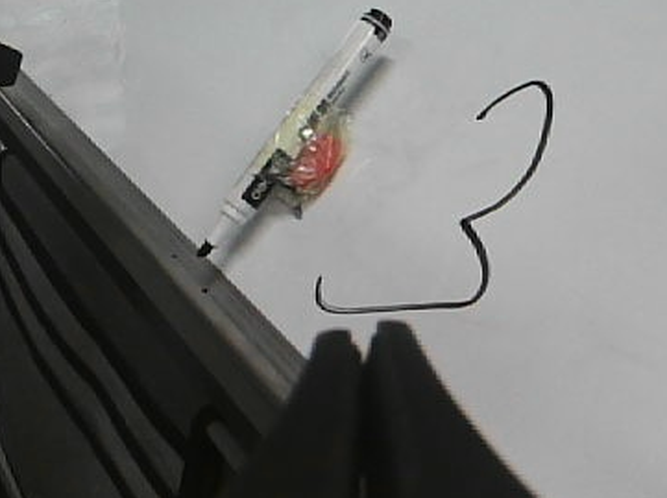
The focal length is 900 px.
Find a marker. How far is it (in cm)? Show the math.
Position in the image: (368, 34)
Edges: (202, 255), (383, 13)
Apparent size = √((383 − 202)² + (255 − 13)²) = 302 px
Physical size ≈ 13.9 cm
Depth = focal length × physical size / apparent size = 900 × 13.9 / 302 = 41.4 cm
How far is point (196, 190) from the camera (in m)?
0.455
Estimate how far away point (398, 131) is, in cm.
40.4
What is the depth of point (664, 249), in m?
0.305
